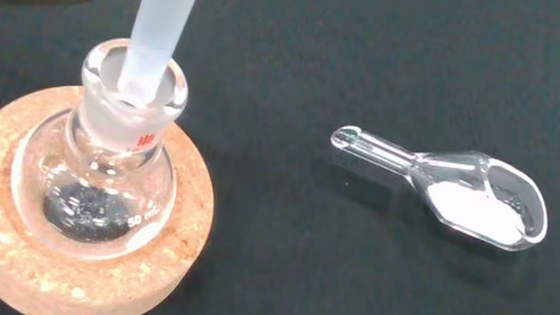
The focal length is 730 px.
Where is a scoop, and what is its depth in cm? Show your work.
Pixel: (479, 196)
Edges: (332, 135), (547, 224)
Apparent size = sqrt((547 - 332)^2 + (224 - 135)^2) = 233 px
Physical size: about 10.8 cm
Depth = focal length * physical size / apparent size = 730 * 10.8 / 233 = 33.8 cm
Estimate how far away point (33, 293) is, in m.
0.225
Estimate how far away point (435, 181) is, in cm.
32.3
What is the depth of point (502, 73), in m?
0.390
